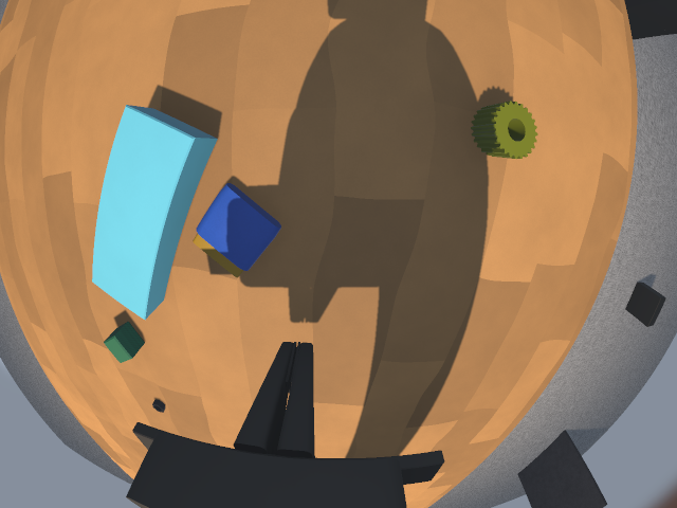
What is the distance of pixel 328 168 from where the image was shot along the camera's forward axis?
0.422ft

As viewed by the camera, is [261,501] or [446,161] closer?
[261,501]

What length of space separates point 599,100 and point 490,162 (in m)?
0.12

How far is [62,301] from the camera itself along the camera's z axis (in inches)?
6.27

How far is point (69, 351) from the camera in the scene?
186 millimetres

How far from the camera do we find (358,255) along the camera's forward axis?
14.6 centimetres

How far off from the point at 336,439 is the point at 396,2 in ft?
1.10

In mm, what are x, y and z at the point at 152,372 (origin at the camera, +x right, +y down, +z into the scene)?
(-167, 106, 184)

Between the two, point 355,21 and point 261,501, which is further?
point 355,21

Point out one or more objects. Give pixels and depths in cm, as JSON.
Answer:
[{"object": "cube", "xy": [124, 342], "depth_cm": 15.0}, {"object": "nut", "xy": [159, 405], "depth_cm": 19.5}, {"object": "box", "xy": [146, 204], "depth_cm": 10.6}, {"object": "gear", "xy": [497, 133], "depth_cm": 10.0}, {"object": "plug", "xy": [235, 231], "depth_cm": 13.0}]

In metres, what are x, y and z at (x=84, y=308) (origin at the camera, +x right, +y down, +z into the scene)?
(-0.230, 0.049, 0.161)

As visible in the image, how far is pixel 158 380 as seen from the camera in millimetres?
188

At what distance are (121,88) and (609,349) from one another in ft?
7.75

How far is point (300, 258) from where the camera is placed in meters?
0.15

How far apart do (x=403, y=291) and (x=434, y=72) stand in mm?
124

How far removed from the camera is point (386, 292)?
155 mm

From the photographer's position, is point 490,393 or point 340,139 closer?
point 340,139

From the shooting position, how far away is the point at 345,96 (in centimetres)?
11.5
